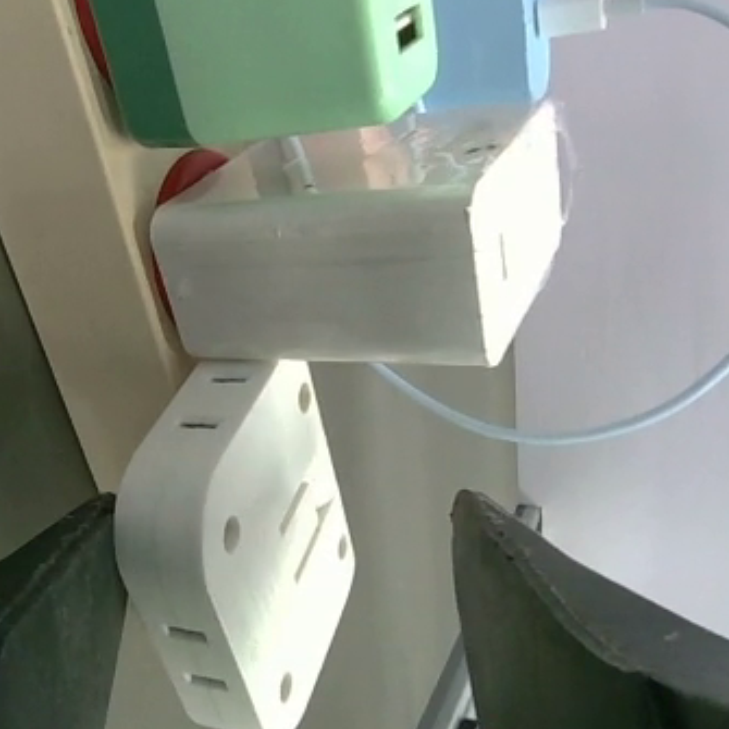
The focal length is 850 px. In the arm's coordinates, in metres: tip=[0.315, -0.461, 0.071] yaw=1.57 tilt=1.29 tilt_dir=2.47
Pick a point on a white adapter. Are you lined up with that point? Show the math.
White adapter: at (236, 551)
Going straight down, the gripper lands at: (280, 510)
Offset right in the picture ≈ -0.016 m
Offset up in the picture ≈ -0.005 m
Picture right, in the arm's axes = (cos(yaw), sin(yaw)) = (cos(1.57), sin(1.57)) = (0.001, 1.000)
Picture up, in the arm's axes = (-sin(yaw), cos(yaw)) = (-1.000, 0.001)
Move = offset right × picture right + offset up × picture up = -0.016 × (0.001, 1.000) + (-0.005) × (-1.000, 0.001) = (0.005, -0.016) m
New position = tip + move = (0.315, -0.461) + (0.005, -0.016) = (0.320, -0.477) m
Length of the move = √(0.005² + (-0.016)²) = 0.017 m
Lined up (within 0.02 m)? 0.017 < 0.02, so yes
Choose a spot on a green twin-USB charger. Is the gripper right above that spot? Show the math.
Green twin-USB charger: at (260, 3)
Going straight down, the gripper lands at: (280, 510)
Offset right in the picture ≈ -0.034 m
Offset up in the picture ≈ 0.072 m
Picture right, in the arm's axes = (cos(yaw), sin(yaw)) = (cos(1.57), sin(1.57)) = (0.001, 1.000)
Picture up, in the arm's axes = (-sin(yaw), cos(yaw)) = (-1.000, 0.001)
Move = offset right × picture right + offset up × picture up = -0.034 × (0.001, 1.000) + 0.072 × (-1.000, 0.001) = (-0.072, -0.034) m
New position = tip + move = (0.315, -0.461) + (-0.072, -0.034) = (0.243, -0.495) m
Length of the move = √((-0.072)² + (-0.034)²) = 0.080 m
Lined up (within 0.02 m)? 0.080 ≥ 0.02, so no
